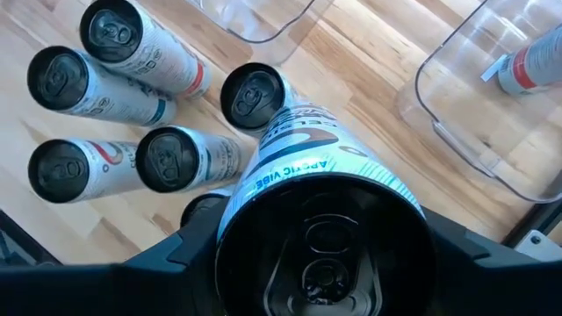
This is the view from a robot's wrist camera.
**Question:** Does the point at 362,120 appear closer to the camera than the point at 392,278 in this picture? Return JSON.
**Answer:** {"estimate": false}

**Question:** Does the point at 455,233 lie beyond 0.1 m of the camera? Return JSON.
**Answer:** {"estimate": false}

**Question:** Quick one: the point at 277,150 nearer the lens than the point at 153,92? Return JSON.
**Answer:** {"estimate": true}

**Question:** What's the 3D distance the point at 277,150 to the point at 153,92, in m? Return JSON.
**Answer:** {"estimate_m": 0.292}

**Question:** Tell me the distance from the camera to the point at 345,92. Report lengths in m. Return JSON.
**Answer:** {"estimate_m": 0.365}

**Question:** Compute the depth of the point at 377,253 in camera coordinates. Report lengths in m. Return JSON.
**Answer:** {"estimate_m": 0.070}

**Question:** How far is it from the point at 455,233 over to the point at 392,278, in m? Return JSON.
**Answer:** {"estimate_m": 0.019}

